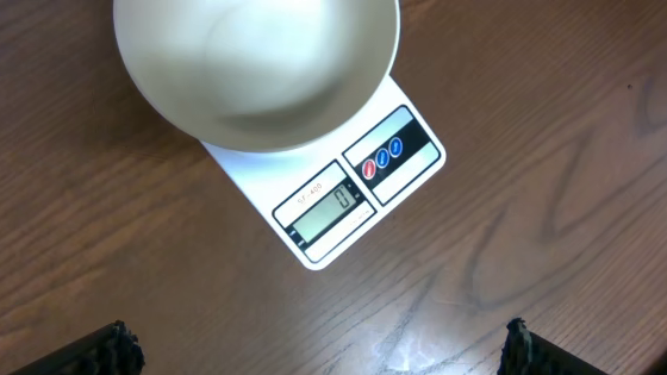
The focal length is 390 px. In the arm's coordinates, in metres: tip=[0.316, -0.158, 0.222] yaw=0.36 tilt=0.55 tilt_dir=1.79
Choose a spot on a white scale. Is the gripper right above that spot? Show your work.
White scale: at (324, 188)
Going straight down, the gripper lands at: (298, 277)
Offset right in the picture ~ 0.019 m
Offset up in the picture ~ 0.072 m
Picture right, in the arm's axes = (cos(yaw), sin(yaw)) = (cos(0.36), sin(0.36)) = (0.936, 0.352)
Picture up, in the arm's axes = (-sin(yaw), cos(yaw)) = (-0.352, 0.936)
Move = offset right * picture right + offset up * picture up = 0.019 * (0.936, 0.352) + 0.072 * (-0.352, 0.936) = (-0.008, 0.074) m
New position = tip + move = (0.316, -0.158) + (-0.008, 0.074) = (0.308, -0.084) m
Distance to move = sqrt((-0.008)**2 + 0.074**2) = 0.074 m
Lined up (within 0.02 m)? 0.074 >= 0.02, so no
